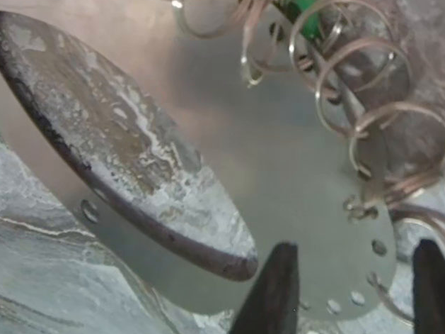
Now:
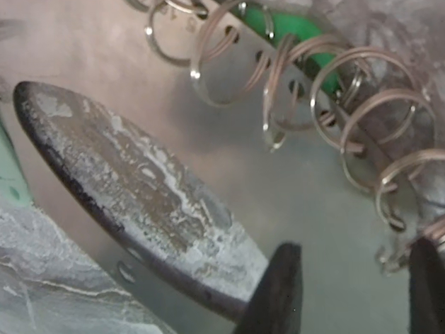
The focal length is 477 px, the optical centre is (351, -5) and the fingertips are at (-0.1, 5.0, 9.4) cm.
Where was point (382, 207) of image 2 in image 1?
[353, 154]
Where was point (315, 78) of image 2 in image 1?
[296, 21]
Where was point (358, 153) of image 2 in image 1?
[333, 99]
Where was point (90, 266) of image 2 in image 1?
[54, 205]
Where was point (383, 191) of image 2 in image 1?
[356, 138]
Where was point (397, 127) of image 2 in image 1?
[373, 77]
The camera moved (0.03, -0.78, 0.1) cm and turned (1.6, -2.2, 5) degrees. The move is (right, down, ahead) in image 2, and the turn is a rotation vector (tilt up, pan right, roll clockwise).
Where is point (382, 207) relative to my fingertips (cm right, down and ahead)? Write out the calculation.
Same point in image 1: (353, 154)
Lens distortion: small, but non-square pixels can throw off triangulation
Depth: about 10.9 cm
Right of the camera: about 0.7 cm
Down from the camera: about 4.5 cm
Offset = (right, down, depth) - fingertips = (0.7, 4.5, 10.9) - (-0.1, 5.0, 9.4) = (0.8, -0.5, 1.5) cm
Between the fingers? no
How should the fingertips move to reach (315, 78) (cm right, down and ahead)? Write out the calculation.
Same point in image 1: (296, 21)
Lens distortion: small, but non-square pixels can throw off triangulation
Depth: about 10.6 cm
Right of the camera = (x - centre x) * depth / focal length = (315 - 351) * 10.6 / 477 = -0.8 cm
Down from the camera = (y - centre y) * depth / focal length = (78 - (-5)) * 10.6 / 477 = 1.8 cm
Offset = (right, down, depth) - fingertips = (-0.8, 1.8, 10.6) - (-0.1, 5.0, 9.4) = (-0.7, -3.2, 1.2) cm
Between the fingers? no
